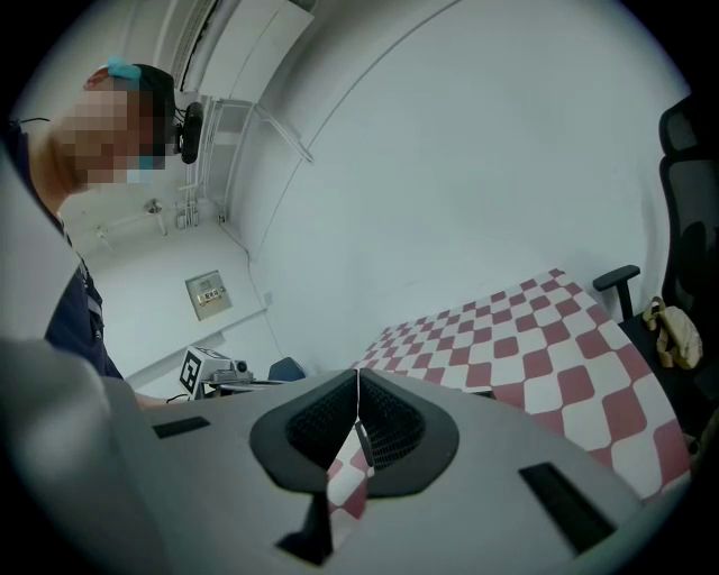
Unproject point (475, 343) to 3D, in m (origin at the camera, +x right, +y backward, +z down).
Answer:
(0.369, -0.461, 0.181)

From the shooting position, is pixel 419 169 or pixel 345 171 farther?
pixel 345 171

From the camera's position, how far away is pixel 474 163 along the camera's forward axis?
52.5 cm

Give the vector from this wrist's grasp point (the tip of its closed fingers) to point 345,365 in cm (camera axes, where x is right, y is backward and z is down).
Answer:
(-12.8, -146.0, 72.6)

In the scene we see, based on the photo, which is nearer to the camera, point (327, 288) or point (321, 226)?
point (321, 226)

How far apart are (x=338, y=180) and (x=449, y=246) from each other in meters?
0.75

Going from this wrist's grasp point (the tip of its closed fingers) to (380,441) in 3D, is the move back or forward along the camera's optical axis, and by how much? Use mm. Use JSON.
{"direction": "back", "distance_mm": 33}

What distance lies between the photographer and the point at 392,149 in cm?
69.5

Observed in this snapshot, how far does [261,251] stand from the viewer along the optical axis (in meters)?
1.83

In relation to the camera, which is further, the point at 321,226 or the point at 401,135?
the point at 321,226

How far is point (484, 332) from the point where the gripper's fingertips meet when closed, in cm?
57.0

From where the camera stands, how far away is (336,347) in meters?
1.54

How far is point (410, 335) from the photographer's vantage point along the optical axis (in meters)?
0.81

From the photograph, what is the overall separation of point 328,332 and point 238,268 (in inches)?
62.87

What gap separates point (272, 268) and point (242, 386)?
1840mm

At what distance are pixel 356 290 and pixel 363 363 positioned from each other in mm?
499

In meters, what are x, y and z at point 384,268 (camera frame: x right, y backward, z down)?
(0.147, -0.964, -0.098)

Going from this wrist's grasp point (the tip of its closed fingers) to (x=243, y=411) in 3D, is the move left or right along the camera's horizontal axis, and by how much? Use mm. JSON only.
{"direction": "left", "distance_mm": 40}

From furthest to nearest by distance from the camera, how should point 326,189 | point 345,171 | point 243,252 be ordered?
1. point 243,252
2. point 326,189
3. point 345,171

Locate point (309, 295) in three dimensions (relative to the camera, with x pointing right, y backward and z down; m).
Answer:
(-0.453, -1.506, 0.090)

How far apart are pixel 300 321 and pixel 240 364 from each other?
1.63 metres

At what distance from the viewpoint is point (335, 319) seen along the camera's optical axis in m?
1.40

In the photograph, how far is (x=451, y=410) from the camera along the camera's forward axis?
56 millimetres

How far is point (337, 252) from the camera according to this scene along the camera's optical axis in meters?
1.13

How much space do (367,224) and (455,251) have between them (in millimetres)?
487

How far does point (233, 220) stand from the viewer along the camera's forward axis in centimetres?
206.1

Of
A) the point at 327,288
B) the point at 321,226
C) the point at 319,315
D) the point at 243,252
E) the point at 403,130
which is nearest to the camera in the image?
the point at 403,130
